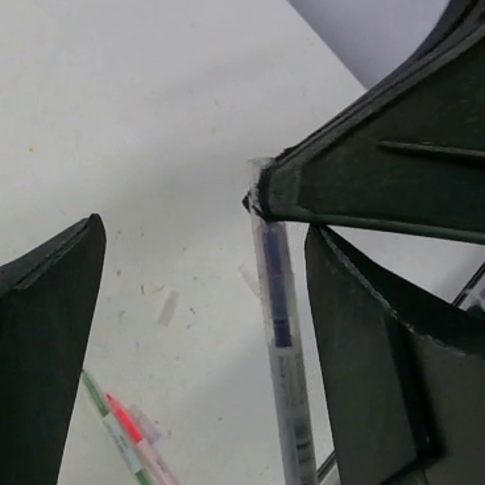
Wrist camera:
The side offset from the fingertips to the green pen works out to 9.9 centimetres left.
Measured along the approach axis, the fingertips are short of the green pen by 4.2 centimetres.
